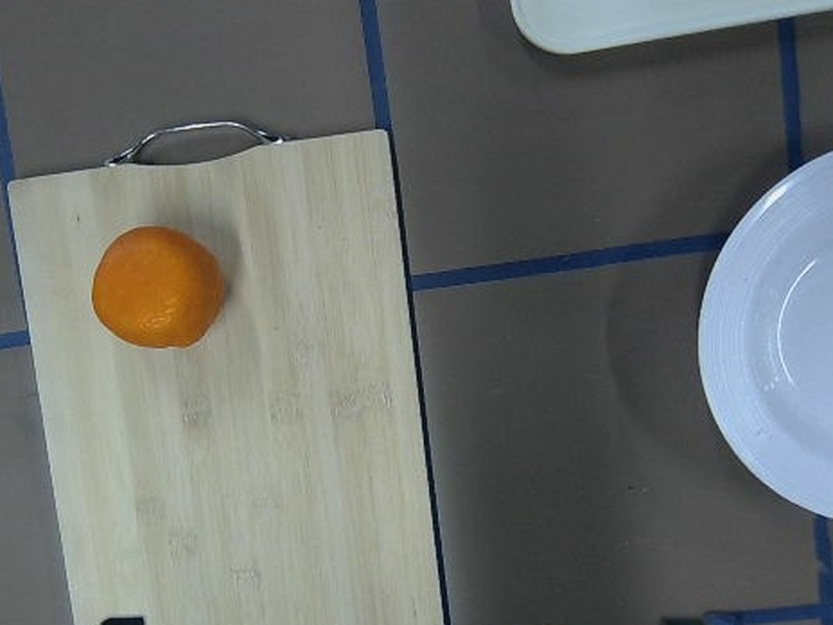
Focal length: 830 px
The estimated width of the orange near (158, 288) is 2.8 inches.
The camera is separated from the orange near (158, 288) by 17.9 inches.
